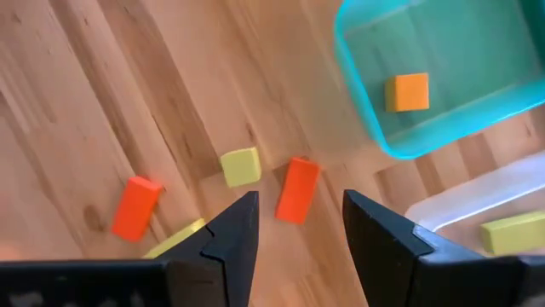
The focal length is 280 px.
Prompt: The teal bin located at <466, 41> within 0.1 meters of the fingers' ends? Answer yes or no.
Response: no

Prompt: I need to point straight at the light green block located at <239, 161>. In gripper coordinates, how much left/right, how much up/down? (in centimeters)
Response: Move the gripper 4.6 centimeters to the left and 3.8 centimeters down.

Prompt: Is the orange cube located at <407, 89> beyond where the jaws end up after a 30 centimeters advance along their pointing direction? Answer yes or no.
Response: no

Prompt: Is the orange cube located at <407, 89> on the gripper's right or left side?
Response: Easy: right.

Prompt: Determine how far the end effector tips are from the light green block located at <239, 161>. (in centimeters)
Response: The gap is 14.9 centimeters.

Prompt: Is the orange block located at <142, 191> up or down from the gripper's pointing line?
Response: In the end effector's frame, pointing straight at the orange block located at <142, 191> requires the gripper to move down.

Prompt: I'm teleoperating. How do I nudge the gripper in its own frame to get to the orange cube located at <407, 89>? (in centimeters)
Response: The hand-frame displacement from the fingertips to the orange cube located at <407, 89> is 10.0 centimeters to the right, 2.5 centimeters up and 14.6 centimeters forward.

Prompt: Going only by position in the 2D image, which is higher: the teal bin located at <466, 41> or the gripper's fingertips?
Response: The teal bin located at <466, 41> is higher in the 2D image.

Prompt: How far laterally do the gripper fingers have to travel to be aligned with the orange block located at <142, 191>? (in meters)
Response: Best guess: 0.146 meters to the left.

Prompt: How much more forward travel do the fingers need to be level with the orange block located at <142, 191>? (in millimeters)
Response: 147 millimeters or so.

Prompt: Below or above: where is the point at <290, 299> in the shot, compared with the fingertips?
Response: In the shot, the point at <290, 299> is below the fingertips.

